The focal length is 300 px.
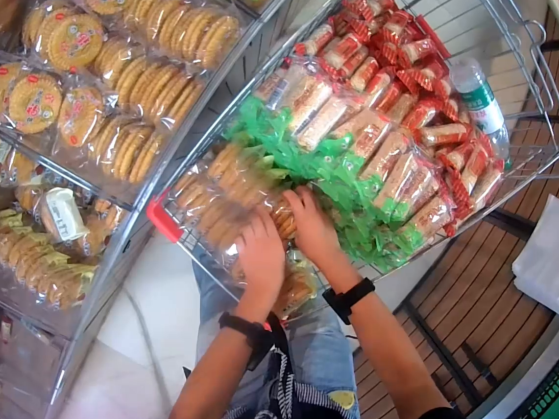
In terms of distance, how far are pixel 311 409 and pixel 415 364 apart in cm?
18.5

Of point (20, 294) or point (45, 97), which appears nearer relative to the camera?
point (45, 97)

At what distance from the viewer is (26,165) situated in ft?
1.20

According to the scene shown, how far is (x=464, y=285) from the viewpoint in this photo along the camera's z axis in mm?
1125

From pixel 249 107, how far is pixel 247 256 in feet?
0.78

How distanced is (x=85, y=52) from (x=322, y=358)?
0.64m

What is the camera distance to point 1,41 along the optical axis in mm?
226

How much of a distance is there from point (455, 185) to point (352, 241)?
0.22 metres

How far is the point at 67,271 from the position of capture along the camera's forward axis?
16.82 inches

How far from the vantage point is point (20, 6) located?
212 mm

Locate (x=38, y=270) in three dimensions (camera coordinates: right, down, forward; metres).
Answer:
(-0.417, 0.107, 0.396)

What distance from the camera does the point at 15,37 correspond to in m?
0.24

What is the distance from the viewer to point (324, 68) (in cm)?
42.5

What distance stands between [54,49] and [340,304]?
1.764 feet

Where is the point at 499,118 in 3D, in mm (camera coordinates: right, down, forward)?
(402, -163, 418)

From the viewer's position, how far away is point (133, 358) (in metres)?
1.39

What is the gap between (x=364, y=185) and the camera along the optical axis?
38.4 cm

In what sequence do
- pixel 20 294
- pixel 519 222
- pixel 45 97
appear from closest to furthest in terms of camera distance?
pixel 45 97
pixel 20 294
pixel 519 222

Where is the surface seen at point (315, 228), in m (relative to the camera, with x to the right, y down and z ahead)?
(0.057, 0.030, 0.482)

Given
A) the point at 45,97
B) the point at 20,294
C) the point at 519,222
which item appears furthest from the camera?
the point at 519,222

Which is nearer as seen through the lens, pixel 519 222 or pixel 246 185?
pixel 246 185

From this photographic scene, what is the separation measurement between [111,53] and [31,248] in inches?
14.73
